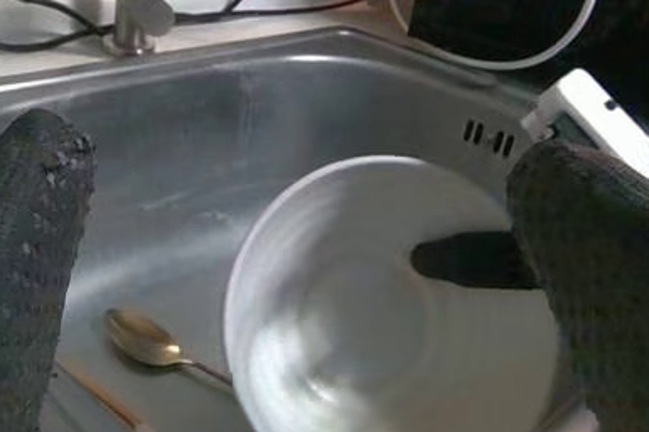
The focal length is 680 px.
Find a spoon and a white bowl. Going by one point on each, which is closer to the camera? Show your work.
Spoon: at (137, 336), depth ~ 48.6 cm
White bowl: at (388, 382), depth ~ 33.8 cm
Compare the depths: 33.8 < 48.6
Answer: white bowl
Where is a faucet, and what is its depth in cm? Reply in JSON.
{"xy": [144, 16], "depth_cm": 51.0}
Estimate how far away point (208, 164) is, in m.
0.60
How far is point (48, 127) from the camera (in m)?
0.09
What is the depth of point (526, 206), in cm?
9.6
